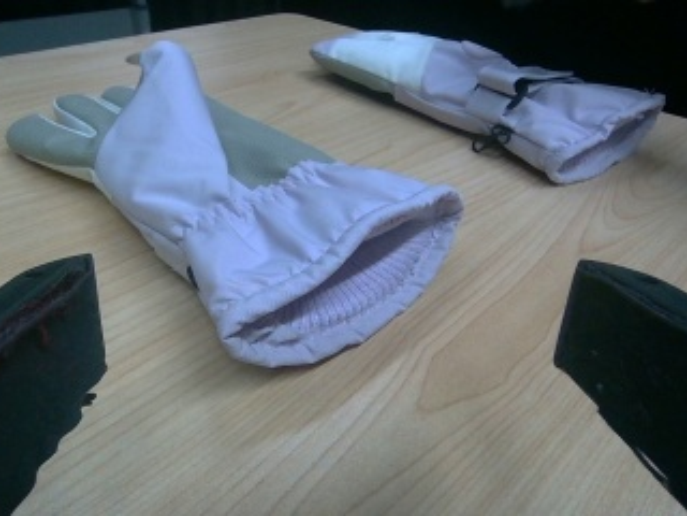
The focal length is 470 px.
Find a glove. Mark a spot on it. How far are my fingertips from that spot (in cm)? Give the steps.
Where the fingertips would meet: at (325, 289), depth ≈ 11.4 cm
Glove: at (572, 123), depth ≈ 26.0 cm
Forward = object depth − fingertip depth = 26.0 − 11.4 = 14.6 cm
Right of the fingertips ≈ 15.1 cm
Down from the fingertips ≈ -8.3 cm
Total distance = √(forward² + right² + down²) = √(14.6² + 15.1² + (-8.3)²) = 22.6 cm
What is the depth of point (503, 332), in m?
0.174
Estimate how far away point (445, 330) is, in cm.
17.4
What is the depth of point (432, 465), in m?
0.132
